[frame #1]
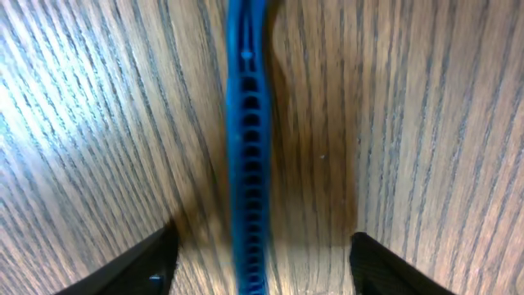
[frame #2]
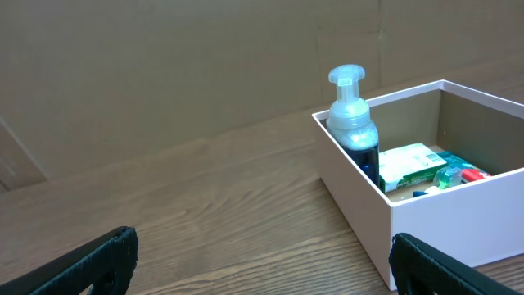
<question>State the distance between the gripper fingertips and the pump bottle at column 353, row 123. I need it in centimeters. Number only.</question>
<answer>21.2</answer>
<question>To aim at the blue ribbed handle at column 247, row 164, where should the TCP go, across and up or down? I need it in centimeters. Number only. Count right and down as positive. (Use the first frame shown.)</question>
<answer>(-0.4, -3.1)</answer>
